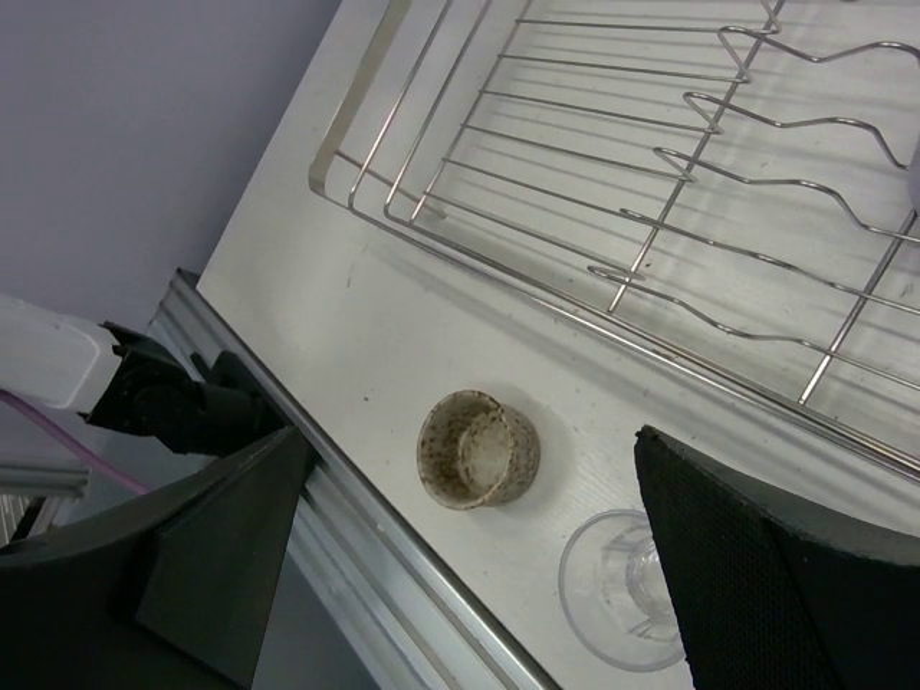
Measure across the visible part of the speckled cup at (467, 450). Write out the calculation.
Real size ~ 7.7 cm
Edge pixels: (417, 450), (538, 450)
Apparent size = 538 - 417 = 121 px
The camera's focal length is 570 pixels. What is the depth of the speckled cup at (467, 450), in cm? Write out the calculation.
Distance = focal length * real size / apparent size = 570 * 7.7 / 121 = 36.3 cm
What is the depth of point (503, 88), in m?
0.451
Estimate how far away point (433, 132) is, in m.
0.489
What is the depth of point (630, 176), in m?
0.363
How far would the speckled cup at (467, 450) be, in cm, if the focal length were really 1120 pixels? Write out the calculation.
Distance = focal length * real size / apparent size = 1120 * 7.7 / 121 = 71.3 cm
